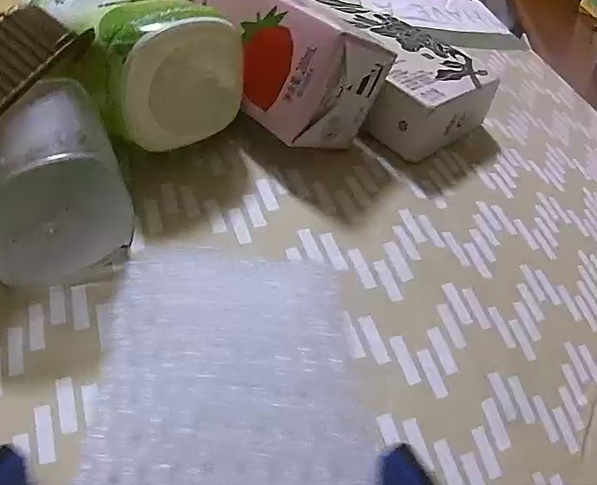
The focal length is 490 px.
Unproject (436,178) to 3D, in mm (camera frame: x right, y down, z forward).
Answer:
(60, -29, 206)

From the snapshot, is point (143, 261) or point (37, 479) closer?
point (37, 479)

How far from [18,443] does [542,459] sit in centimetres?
15.3

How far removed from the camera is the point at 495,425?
134mm

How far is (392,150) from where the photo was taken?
0.691 ft

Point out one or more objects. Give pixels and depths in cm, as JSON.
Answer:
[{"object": "white printed box", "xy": [433, 87], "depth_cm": 19.7}, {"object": "green-and-white plastic tub", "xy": [169, 63], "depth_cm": 15.3}, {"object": "pink strawberry-print carton", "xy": [282, 46], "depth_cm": 17.1}]

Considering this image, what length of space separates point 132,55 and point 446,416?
5.68 inches

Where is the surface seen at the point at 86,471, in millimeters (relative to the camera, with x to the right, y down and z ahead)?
(-52, 56, 104)

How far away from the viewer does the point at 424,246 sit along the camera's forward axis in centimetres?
17.7

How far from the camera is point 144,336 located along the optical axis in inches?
5.25

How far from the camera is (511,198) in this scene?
20.9cm

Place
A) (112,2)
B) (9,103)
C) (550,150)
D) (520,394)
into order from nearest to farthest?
(9,103) → (520,394) → (112,2) → (550,150)

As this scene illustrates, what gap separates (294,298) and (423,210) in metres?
0.071

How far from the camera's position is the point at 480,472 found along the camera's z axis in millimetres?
123

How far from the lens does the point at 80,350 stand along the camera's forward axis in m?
0.127

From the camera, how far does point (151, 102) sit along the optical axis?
0.157m

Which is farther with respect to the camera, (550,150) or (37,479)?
(550,150)

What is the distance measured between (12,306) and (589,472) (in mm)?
193
